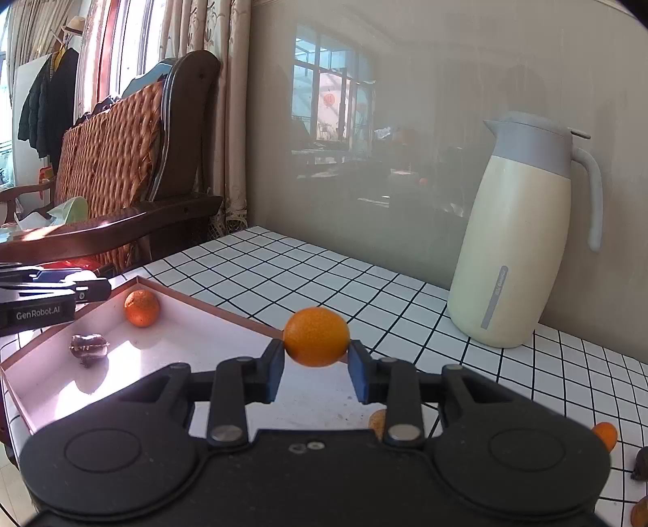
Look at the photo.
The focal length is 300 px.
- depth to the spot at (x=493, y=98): 329 millimeters.
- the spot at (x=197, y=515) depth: 34 millimeters.
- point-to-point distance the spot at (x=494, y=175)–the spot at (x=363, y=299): 233 millimeters.
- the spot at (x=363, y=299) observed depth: 407 millimeters.
